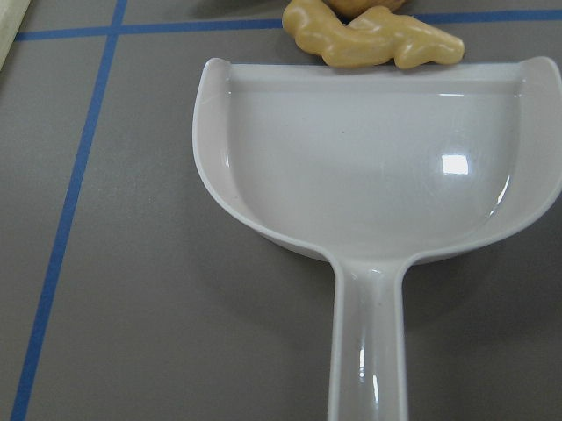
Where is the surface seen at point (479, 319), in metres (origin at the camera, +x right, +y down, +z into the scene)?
(0.118, 0.063, 0.242)

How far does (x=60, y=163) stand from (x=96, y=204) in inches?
1.99

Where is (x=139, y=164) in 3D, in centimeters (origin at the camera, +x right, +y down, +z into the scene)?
(-10.7, -3.7, 30.8)

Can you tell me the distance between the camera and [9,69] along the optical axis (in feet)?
1.169

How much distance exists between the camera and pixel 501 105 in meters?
0.284

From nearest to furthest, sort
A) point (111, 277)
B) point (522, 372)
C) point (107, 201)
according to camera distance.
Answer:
point (522, 372) → point (111, 277) → point (107, 201)

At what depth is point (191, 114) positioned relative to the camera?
31.6 centimetres

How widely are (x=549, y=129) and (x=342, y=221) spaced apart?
0.457 feet

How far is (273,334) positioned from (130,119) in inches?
7.87

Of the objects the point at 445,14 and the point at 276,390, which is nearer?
the point at 276,390

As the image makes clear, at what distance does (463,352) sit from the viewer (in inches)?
9.34

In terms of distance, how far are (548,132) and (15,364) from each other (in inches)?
14.69

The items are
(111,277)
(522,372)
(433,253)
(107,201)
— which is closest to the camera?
(433,253)

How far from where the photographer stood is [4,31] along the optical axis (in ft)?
1.181

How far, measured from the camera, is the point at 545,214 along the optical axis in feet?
0.847

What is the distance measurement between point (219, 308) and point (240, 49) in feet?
0.676

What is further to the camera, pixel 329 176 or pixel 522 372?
pixel 329 176

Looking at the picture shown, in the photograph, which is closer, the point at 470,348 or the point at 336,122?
the point at 470,348

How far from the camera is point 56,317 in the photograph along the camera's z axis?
0.903 feet

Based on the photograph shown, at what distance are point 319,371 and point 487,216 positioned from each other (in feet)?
0.471

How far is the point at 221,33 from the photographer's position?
1.115 feet

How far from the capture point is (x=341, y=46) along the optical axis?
294 mm

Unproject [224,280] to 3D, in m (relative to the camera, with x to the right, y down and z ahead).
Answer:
(-0.038, 0.044, 0.270)
